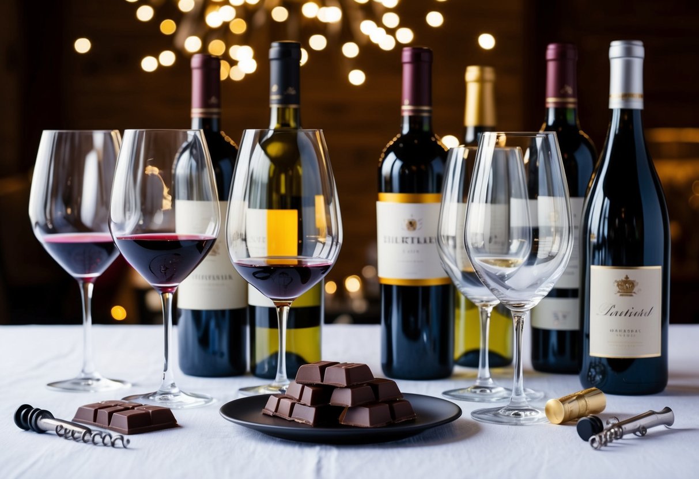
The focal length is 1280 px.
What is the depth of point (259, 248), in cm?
106.9
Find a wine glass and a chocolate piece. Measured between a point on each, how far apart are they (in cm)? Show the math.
Wine glass: at (518, 239), depth ≈ 101.7 cm
Chocolate piece: at (125, 417), depth ≈ 98.0 cm
Offset across the image ≈ 33.5 cm
Depth offset = 101.7 − 98.0 = 3.7 cm
Straight-line distance = √(offset across the image² + depth offset²) = √(33.5² + 3.7²) = 33.7 cm
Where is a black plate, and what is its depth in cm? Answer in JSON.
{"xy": [340, 433], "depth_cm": 93.0}
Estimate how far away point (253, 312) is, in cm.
122.9
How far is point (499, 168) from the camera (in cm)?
102.8
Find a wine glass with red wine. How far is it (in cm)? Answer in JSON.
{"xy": [164, 224], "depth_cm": 109.9}
